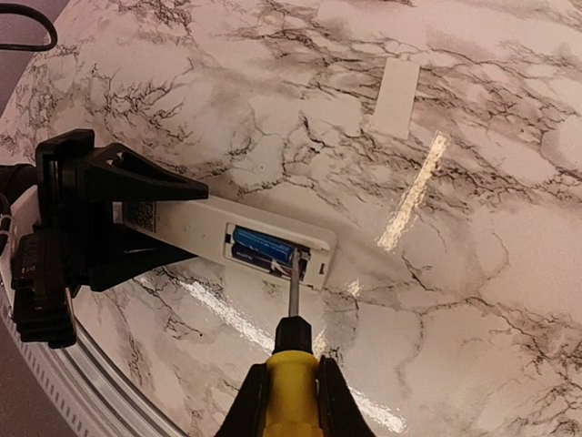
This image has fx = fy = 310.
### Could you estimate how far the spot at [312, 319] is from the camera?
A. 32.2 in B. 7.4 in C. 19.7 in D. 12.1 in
B

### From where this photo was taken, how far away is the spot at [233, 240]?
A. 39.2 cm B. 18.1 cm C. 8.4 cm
B

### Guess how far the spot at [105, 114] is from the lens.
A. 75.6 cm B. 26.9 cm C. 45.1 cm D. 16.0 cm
B

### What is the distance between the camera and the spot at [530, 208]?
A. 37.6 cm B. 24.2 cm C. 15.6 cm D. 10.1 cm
C

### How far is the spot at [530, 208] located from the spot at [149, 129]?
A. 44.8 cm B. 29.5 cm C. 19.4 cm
B

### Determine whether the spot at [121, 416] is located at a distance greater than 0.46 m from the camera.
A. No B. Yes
A

